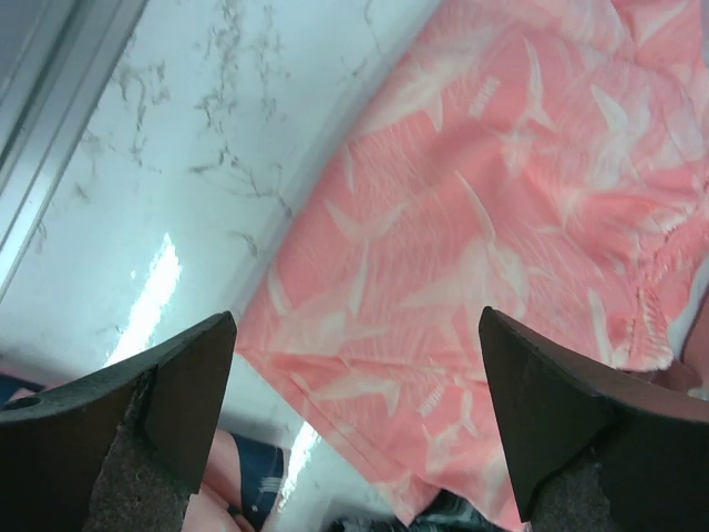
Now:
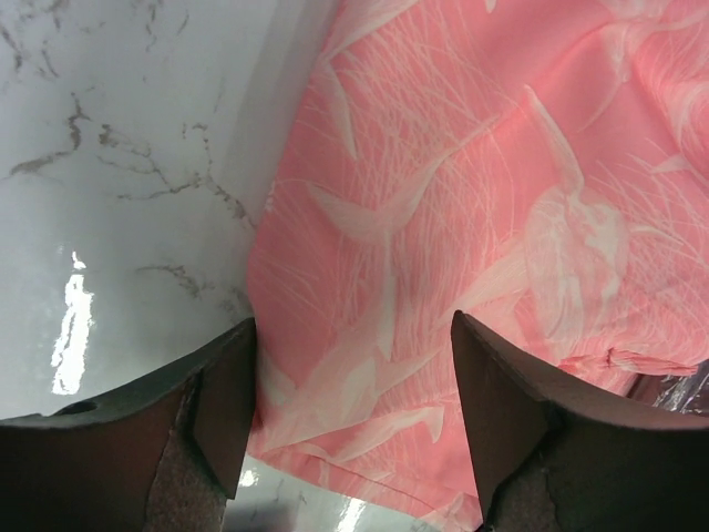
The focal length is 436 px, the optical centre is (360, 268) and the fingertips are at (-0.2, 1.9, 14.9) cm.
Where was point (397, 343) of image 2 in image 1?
[362, 309]
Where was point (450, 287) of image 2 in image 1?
[404, 287]
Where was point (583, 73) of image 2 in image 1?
[491, 170]
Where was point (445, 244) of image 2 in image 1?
[404, 257]
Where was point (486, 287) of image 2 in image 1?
[432, 295]
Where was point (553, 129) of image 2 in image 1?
[475, 199]
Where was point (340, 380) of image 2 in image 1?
[324, 316]
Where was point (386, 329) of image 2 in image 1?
[356, 298]
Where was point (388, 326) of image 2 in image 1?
[358, 296]
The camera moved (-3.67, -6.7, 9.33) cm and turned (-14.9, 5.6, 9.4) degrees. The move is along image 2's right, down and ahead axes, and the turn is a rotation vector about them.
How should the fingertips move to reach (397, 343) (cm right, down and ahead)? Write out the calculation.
Match in image 1: (362, 309)
Lens distortion: small
With the camera's turn undone = (362, 309) rotated by (14.9, -5.6, -9.4) degrees = (316, 198)
Disparity in y = 198 - 343 = -145 px
Pixels from centre = 198 - 268 = -70 px
Depth = (focal length * move down - pixels from centre * move ahead) / disparity = (436 * (-6.7) - (-70) * 9.33) / (-145) = (-2921.2 - (-653.1)) / (-145) = -2268.1 / (-145) = 15.6 cm
Right of the camera = (x - centre x) * depth / focal length = (397 - 360) * 15.6 / 436 = 1.3 cm
Down from the camera = (y - centre y) * depth / focal length = (343 - 268) * 15.6 / 436 = 2.7 cm
From the fingertips = (right, down, depth) - fingertips = (1.3, 2.7, 15.6) - (-0.2, 1.9, 14.9) = (1.5, 0.8, 0.7) cm
Between the fingers? maybe
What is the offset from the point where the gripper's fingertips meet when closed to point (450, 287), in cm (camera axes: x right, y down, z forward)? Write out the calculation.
Match in image 1: (404, 287)
Lens distortion: small
With the camera's turn undone = (404, 287) rotated by (14.9, -5.6, -9.4) degrees = (355, 169)
Disparity in y = 169 - 287 = -118 px
Pixels from centre = 169 - 268 = -99 px
Depth = (focal length * move down - pixels from centre * move ahead) / disparity = (436 * (-6.7) - (-99) * 9.33) / (-118) = (-2921.2 - (-923.67)) / (-118) = -1997.53 / (-118) = 16.9 cm
Right of the camera = (x - centre x) * depth / focal length = (450 - 360) * 16.9 / 436 = 3.5 cm
Down from the camera = (y - centre y) * depth / focal length = (287 - 268) * 16.9 / 436 = 0.7 cm
From the fingertips = (right, down, depth) - fingertips = (3.5, 0.7, 16.9) - (-0.2, 1.9, 14.9) = (3.7, -1.2, 2.0) cm
Between the fingers? no
